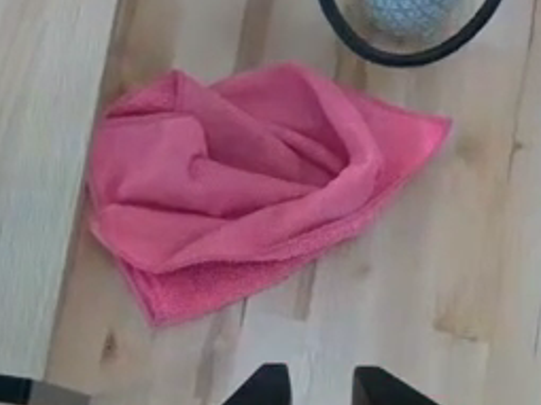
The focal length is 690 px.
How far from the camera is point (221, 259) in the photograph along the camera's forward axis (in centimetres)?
44.7

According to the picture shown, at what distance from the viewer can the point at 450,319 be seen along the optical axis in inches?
19.09

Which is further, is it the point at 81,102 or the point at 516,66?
the point at 516,66

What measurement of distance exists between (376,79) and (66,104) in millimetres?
269

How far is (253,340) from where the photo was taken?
0.462m

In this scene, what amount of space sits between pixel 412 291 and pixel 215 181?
16.1cm

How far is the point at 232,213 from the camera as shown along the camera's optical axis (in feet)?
1.534

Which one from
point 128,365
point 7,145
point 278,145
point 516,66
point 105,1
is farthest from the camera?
point 516,66

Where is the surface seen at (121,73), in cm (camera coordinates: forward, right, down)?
(50.8, -10.8, -9.3)

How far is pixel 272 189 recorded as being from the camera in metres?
0.468

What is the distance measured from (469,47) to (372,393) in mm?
506

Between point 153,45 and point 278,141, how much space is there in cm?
12.1

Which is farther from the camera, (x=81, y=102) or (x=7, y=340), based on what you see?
(x=81, y=102)

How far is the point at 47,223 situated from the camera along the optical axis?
0.320 meters

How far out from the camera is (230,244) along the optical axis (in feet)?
1.468

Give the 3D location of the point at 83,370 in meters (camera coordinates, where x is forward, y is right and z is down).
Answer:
(0.441, -0.123, 0.110)

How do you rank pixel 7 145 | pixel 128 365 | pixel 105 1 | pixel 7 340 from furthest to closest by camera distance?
pixel 128 365 > pixel 105 1 > pixel 7 145 > pixel 7 340

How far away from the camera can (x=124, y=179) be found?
0.468 meters

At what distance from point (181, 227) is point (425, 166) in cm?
18.9

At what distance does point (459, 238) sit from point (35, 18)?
0.320 metres

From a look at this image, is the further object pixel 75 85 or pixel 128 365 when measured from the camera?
pixel 128 365

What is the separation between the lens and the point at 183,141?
1.509 feet

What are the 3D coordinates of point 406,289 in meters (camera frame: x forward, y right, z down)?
(0.487, 0.096, 0.062)
